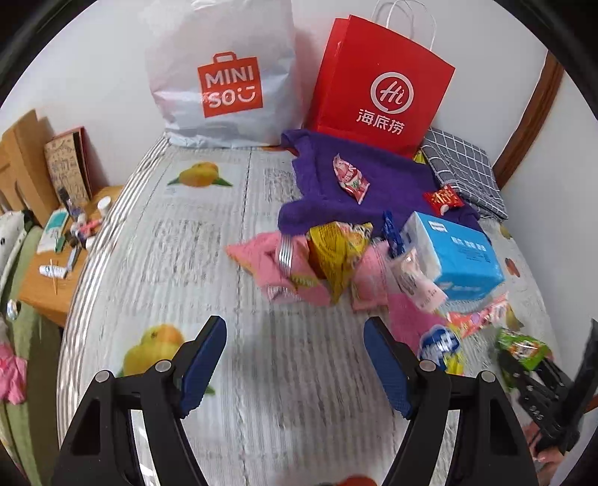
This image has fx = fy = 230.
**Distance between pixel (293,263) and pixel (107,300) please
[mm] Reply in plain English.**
Pixel (107,300) lies at a distance from pixel (293,263) of about 177 mm.

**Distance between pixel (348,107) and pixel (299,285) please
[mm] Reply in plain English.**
Pixel (299,285) lies at a distance from pixel (348,107) of about 338 mm.

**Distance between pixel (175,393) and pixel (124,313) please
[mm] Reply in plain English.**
Pixel (124,313) lies at a distance from pixel (175,393) of about 148 mm.

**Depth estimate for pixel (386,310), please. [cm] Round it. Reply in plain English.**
The range from the camera to pixel (386,310) is 22 cm.

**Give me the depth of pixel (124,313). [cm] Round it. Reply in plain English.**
In camera coordinates, pixel (124,313) has a depth of 16 cm.

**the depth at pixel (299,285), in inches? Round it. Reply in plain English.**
Pixel (299,285) has a depth from the camera of 6 in.

